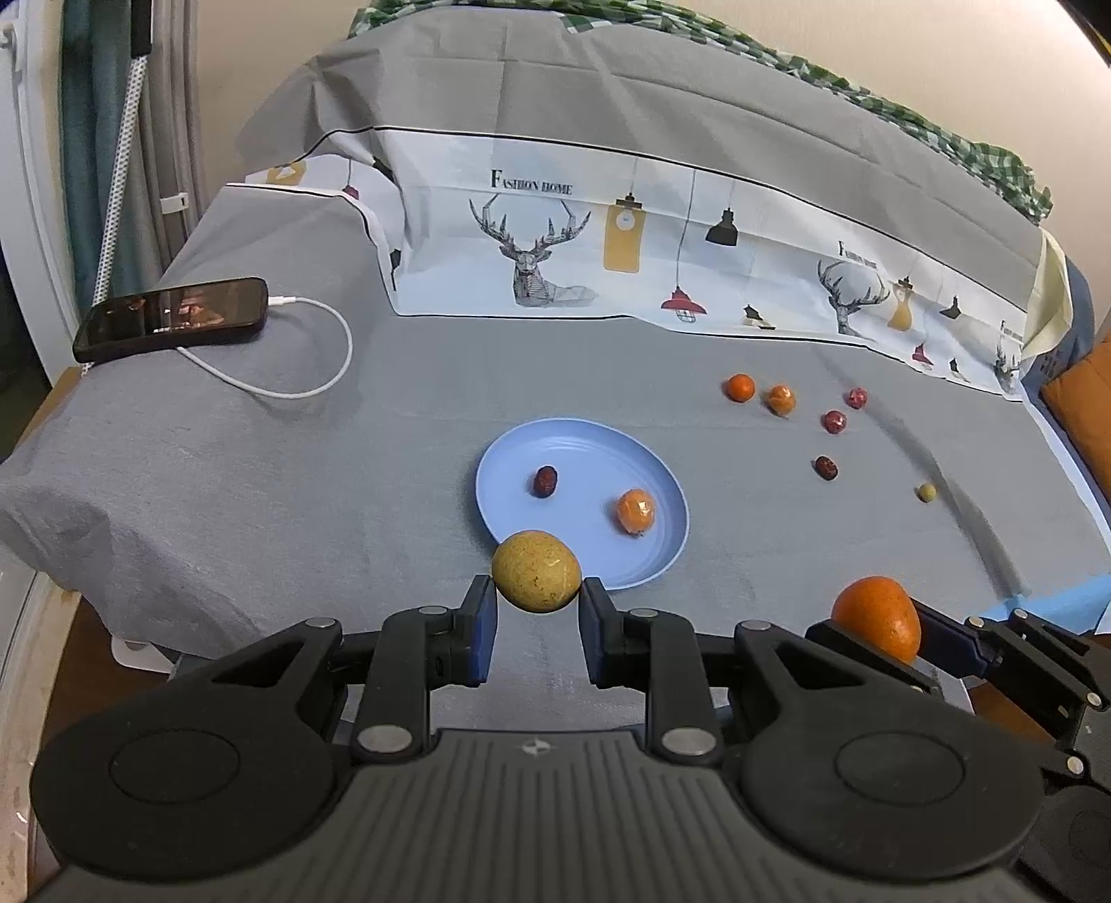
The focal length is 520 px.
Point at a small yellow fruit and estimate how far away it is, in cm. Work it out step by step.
Pixel: (534, 569)
Edges: (507, 600), (563, 544)
Apparent size = sqrt((563 - 507)**2 + (600 - 544)**2) = 79 px
Real size ~ 2.3 cm
Distance from the camera = focal length * real size / apparent size = 520 * 2.3 / 79 = 15.1 cm
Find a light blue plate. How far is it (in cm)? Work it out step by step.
Pixel: (599, 462)
Edges: (484, 455), (685, 540)
Apparent size = sqrt((685 - 484)**2 + (540 - 455)**2) = 218 px
Real size ~ 20.0 cm
Distance from the camera = focal length * real size / apparent size = 520 * 20.0 / 218 = 47.7 cm
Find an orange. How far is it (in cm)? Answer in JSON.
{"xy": [873, 609], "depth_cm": 14.4}
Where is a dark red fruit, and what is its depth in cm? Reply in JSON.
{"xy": [546, 478], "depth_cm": 47.5}
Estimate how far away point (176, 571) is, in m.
0.23
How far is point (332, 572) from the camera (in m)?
0.32
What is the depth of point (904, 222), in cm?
73.0
